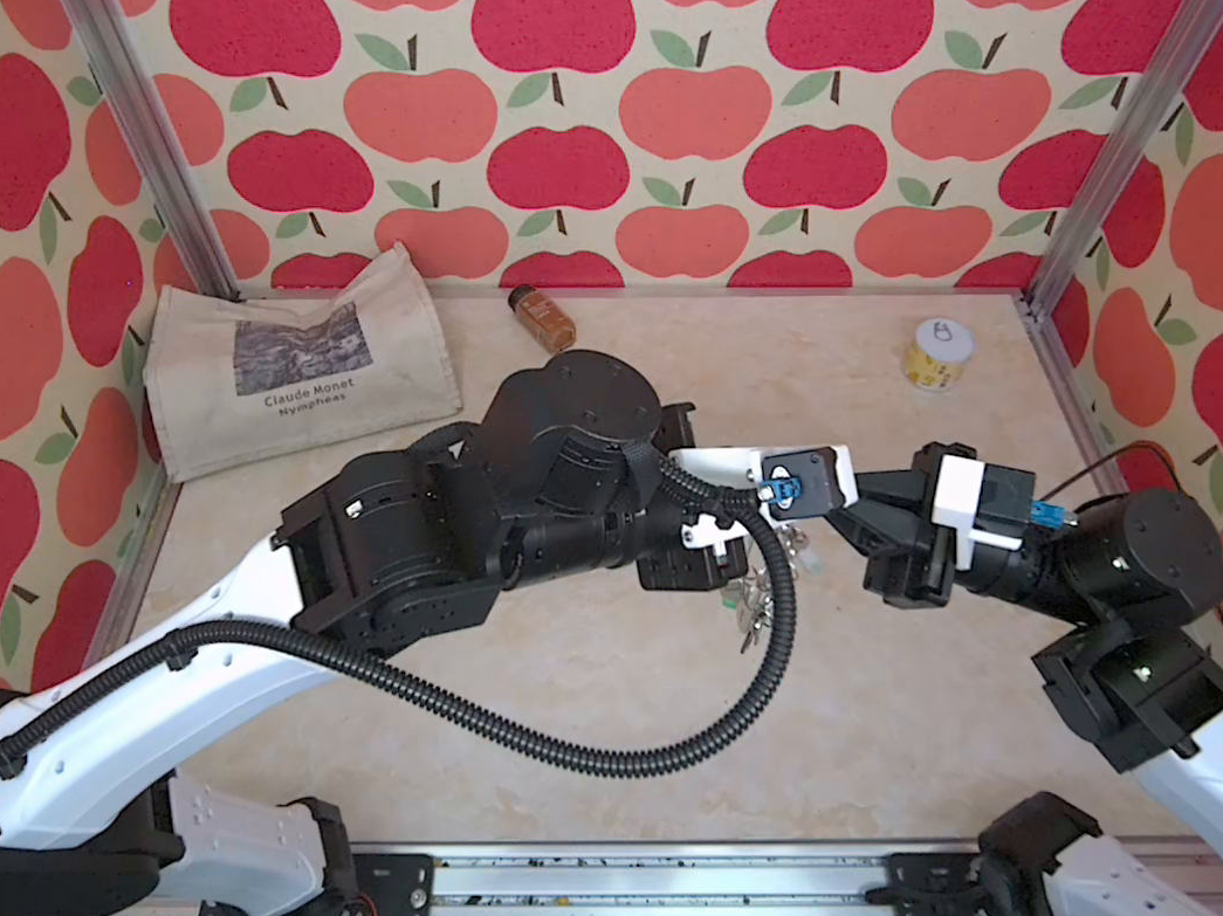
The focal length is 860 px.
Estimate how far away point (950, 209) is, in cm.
117.6
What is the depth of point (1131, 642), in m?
0.483
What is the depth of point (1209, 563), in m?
0.456
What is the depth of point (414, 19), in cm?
97.6
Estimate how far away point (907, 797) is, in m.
0.809
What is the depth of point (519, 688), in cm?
88.3
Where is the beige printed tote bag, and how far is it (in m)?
(231, 385), 1.036 m
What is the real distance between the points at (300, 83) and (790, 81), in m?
0.594
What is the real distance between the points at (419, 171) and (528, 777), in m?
0.746
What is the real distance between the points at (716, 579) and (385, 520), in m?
0.179
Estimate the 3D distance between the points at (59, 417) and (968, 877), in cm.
99.1
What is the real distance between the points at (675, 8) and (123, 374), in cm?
78.2
